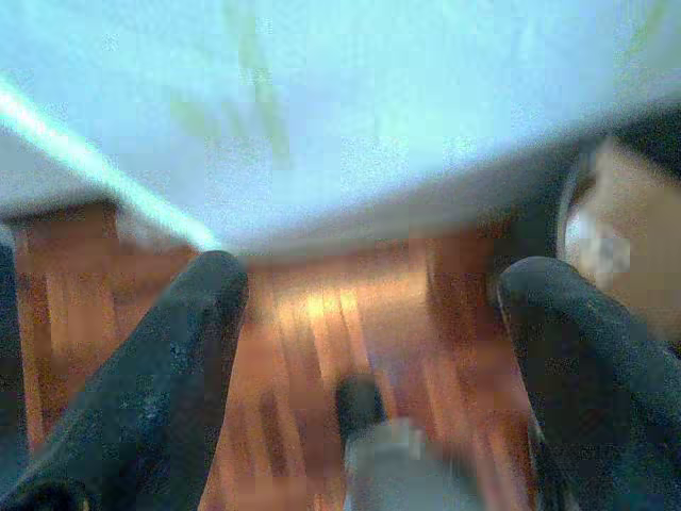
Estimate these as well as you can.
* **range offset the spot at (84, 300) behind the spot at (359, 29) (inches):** 18.6
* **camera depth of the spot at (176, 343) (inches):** 2.6
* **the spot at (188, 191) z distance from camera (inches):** 13.3
